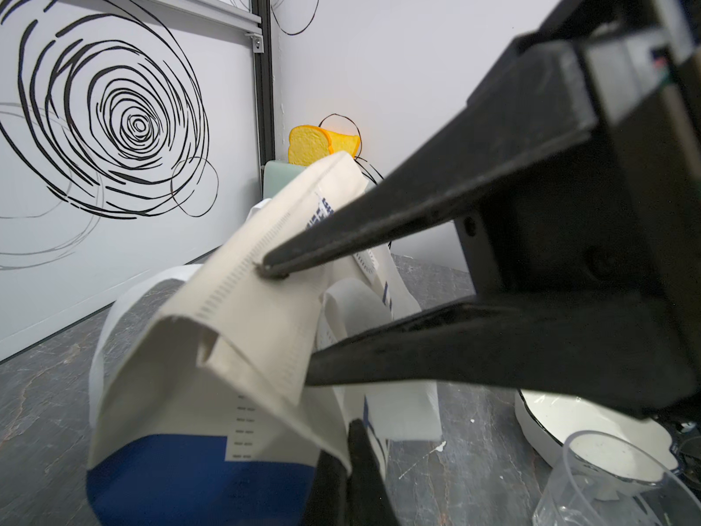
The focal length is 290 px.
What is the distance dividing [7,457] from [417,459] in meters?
0.392

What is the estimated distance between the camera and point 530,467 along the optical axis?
303 millimetres

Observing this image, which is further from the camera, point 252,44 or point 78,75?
point 252,44

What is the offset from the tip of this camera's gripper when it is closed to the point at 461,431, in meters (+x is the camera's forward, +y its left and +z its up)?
(0.236, -0.126, -0.126)

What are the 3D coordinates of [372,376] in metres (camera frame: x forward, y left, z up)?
(0.071, -0.005, -0.026)

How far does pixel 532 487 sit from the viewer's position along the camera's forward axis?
287 millimetres

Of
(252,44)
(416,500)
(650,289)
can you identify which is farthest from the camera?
(252,44)

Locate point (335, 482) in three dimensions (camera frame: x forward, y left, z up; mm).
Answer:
(67, 3, -47)

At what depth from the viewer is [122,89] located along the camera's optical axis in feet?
1.501

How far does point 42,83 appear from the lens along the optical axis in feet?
1.227

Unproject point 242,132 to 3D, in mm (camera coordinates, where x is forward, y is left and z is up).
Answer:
(707, 263, 295)

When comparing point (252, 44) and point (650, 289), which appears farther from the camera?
point (252, 44)

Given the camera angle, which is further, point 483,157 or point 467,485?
point 467,485

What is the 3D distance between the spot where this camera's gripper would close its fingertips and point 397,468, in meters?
0.244

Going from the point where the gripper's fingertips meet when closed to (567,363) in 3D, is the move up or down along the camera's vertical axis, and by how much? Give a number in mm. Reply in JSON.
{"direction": "up", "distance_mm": 33}

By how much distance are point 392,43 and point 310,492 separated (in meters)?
0.712

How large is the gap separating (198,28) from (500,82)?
69.5cm

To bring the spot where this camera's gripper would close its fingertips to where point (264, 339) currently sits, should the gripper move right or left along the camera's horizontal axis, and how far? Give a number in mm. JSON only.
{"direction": "left", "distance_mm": 19}

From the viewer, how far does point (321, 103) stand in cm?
69.3

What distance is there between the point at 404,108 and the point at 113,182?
55.8 cm

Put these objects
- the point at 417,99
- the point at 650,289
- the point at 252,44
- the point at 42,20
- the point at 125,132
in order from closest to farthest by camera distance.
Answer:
1. the point at 650,289
2. the point at 42,20
3. the point at 125,132
4. the point at 417,99
5. the point at 252,44

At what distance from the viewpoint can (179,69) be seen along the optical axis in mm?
536

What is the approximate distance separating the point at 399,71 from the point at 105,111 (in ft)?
1.729

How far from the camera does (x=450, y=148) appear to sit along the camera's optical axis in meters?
0.064

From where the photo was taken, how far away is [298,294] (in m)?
0.089

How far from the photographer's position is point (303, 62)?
674 mm

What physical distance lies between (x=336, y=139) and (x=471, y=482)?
0.598 m
